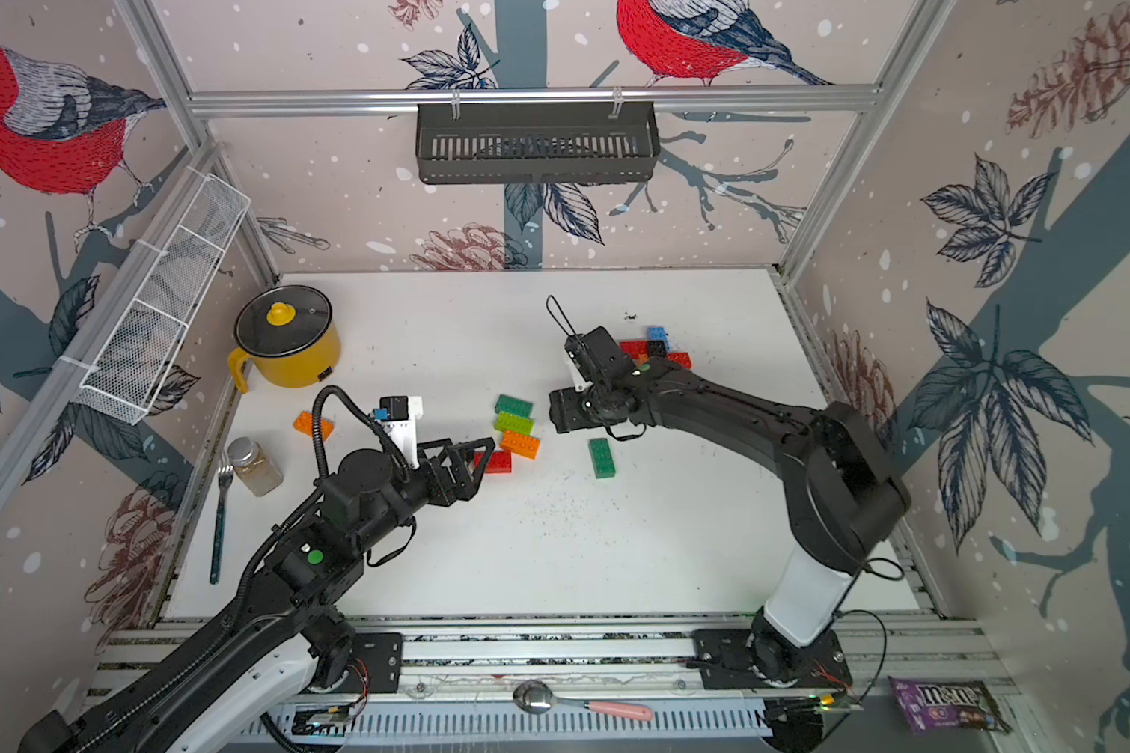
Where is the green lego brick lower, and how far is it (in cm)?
(601, 456), 93.3 cm
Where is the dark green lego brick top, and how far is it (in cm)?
(504, 403), 100.2 cm
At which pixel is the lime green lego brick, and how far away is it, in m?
(514, 424), 0.968 m
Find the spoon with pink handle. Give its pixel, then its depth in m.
(529, 696), 0.736 m
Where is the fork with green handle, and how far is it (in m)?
(224, 474), 0.927 m
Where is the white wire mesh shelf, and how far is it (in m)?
(130, 355), 0.814 m
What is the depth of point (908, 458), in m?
0.906
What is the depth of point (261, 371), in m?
1.030
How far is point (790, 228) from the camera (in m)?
1.195
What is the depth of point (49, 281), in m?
0.702
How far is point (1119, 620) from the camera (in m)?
0.588
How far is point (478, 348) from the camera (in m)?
1.089
